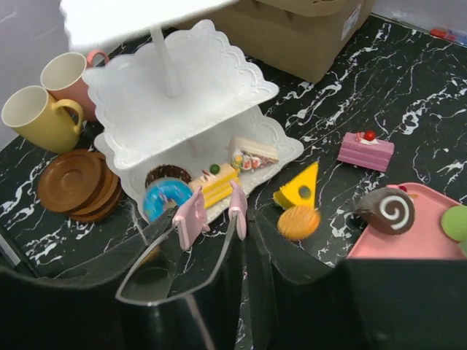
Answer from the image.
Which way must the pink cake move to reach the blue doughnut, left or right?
left
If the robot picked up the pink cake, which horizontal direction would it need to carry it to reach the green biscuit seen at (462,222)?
right
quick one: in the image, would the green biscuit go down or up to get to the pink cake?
up
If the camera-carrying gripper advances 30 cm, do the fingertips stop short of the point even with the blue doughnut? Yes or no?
no
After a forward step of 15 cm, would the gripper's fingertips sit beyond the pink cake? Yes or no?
no
